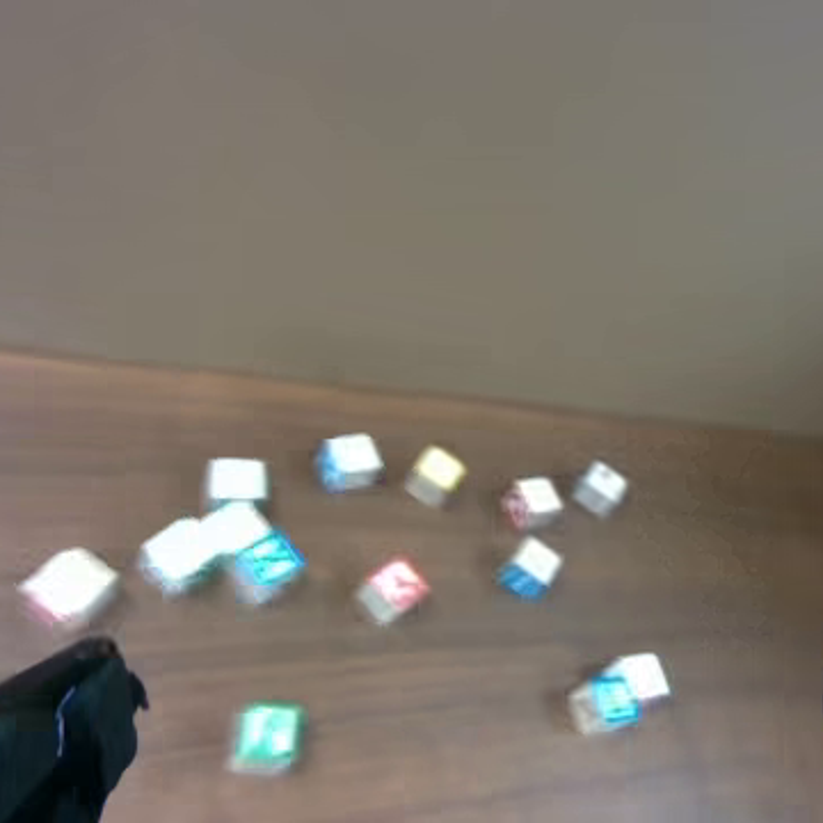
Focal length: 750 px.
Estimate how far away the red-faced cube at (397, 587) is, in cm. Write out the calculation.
Physical size ~ 4.2 cm
Opposite edges: (367, 609), (418, 573)
Apparent size = sqrt((418 - 367)**2 + (609 - 573)**2) = 62 px
Depth = focal length * physical size / apparent size = 750 * 4.2 / 62 = 50.8 cm
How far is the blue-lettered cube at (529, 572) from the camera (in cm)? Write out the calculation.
Physical size ~ 4.3 cm
Opposite edges: (514, 593), (548, 548)
Apparent size = sqrt((548 - 514)**2 + (593 - 548)**2) = 56 px
Depth = focal length * physical size / apparent size = 750 * 4.3 / 56 = 57.6 cm
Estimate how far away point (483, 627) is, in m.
0.542
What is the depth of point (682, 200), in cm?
53.5
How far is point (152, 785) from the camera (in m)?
0.396
